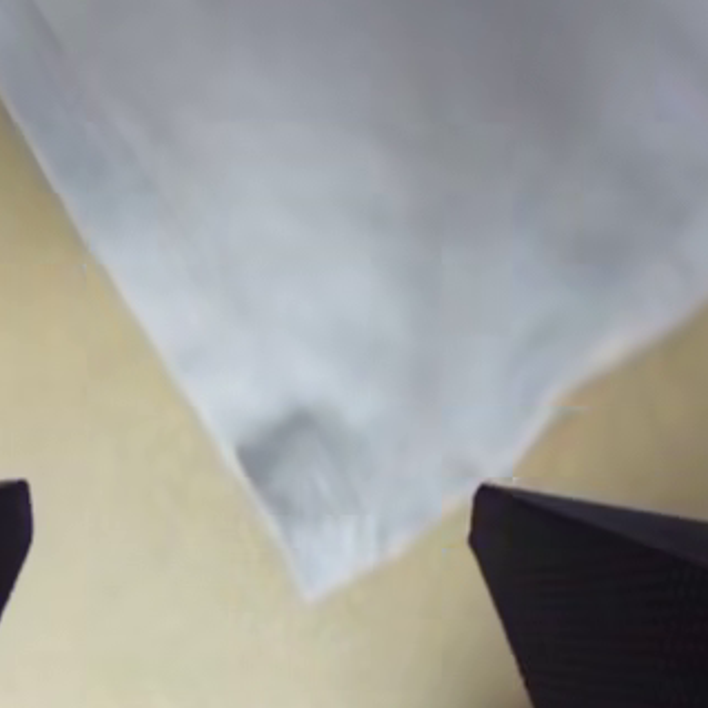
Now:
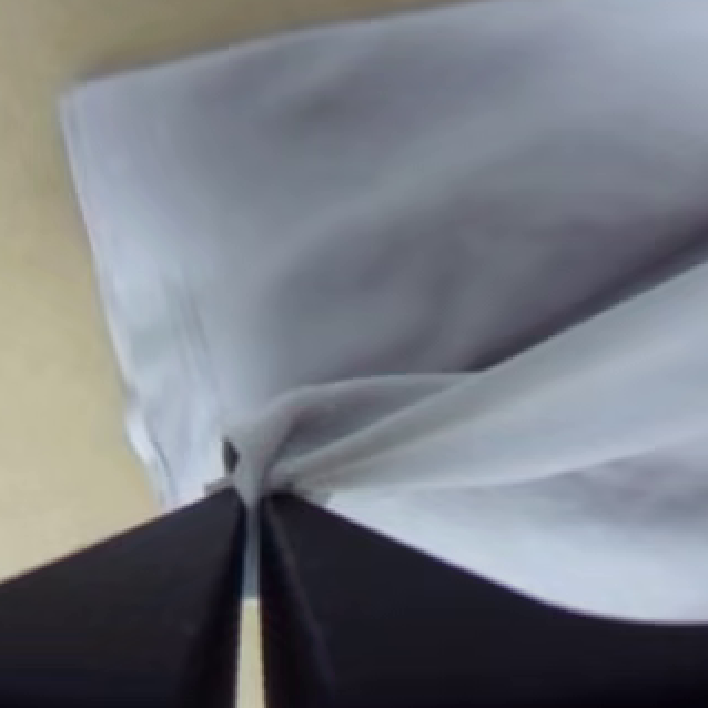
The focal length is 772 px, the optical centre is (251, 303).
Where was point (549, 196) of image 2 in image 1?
out of view
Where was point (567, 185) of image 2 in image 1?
out of view
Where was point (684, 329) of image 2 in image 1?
out of view
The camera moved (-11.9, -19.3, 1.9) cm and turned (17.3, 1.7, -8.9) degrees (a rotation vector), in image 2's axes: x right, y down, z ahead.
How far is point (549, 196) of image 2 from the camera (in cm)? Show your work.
In image 1: out of view, so can't triangulate
Depth by eye ≈ 20.1 cm
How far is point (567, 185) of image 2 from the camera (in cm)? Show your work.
In image 1: out of view, so can't triangulate
Depth by eye ≈ 20.3 cm
